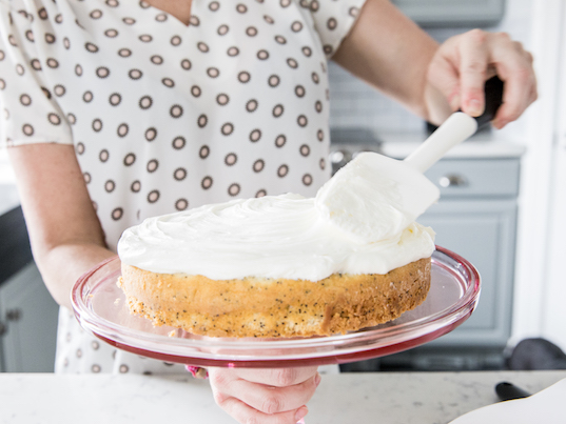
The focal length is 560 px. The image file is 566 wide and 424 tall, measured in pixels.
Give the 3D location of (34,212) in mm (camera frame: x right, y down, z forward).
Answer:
(-362, 0, 806)

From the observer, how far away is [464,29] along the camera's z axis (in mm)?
2820

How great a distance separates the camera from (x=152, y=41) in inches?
35.7

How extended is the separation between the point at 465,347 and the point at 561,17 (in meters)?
1.42

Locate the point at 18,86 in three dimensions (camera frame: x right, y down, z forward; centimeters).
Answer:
(-40, -19, 83)

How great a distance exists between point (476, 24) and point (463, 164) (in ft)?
2.84

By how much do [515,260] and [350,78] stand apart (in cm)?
119

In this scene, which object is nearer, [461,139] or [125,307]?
[125,307]

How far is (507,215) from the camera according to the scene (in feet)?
7.73

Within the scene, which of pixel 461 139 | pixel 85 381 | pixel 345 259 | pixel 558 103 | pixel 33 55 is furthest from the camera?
pixel 558 103

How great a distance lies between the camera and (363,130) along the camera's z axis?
284cm

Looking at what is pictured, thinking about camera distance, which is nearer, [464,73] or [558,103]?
[464,73]

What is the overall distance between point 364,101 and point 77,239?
7.55ft

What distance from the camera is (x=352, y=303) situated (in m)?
0.44

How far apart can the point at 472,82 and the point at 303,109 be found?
344 mm

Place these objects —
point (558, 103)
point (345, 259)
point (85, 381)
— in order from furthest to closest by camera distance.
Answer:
point (558, 103) > point (85, 381) > point (345, 259)

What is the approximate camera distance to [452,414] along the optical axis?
2.12 feet

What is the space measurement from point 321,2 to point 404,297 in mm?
720

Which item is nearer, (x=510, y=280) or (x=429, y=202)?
(x=429, y=202)

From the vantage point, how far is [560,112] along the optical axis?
2245 mm

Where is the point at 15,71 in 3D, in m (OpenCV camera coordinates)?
(-0.40, -0.21, 0.84)

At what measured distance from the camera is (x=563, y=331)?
7.68 ft

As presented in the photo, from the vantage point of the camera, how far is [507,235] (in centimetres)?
239
